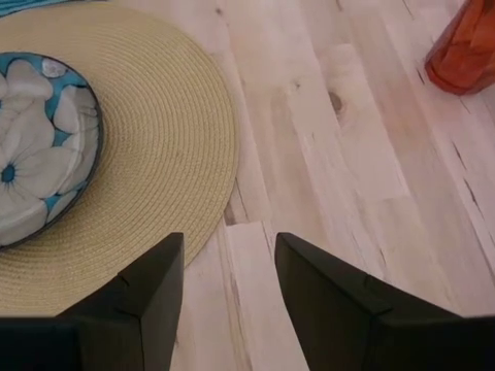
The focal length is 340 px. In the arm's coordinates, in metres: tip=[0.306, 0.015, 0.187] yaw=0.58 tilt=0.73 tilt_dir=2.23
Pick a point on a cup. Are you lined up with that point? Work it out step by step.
Cup: pixel (485, 46)
Going straight down, the gripper lands at: (225, 289)
Gap right in the picture ≈ 0.230 m
Gap up in the picture ≈ 0.197 m
Picture right, in the arm's axes = (cos(yaw), sin(yaw)) = (cos(0.58), sin(0.58)) = (0.836, 0.548)
Picture up, in the arm's axes = (-sin(yaw), cos(yaw)) = (-0.548, 0.836)
Move = gap right × picture right + gap up × picture up = 0.230 × (0.836, 0.548) + 0.197 × (-0.548, 0.836) = (0.084, 0.291) m
New position = tip + move = (0.306, 0.015) + (0.084, 0.291) = (0.390, 0.306) m
Length of the move = √(0.084² + 0.291²) = 0.303 m
Lined up (within 0.02 m)? 0.303 ≥ 0.02, so no
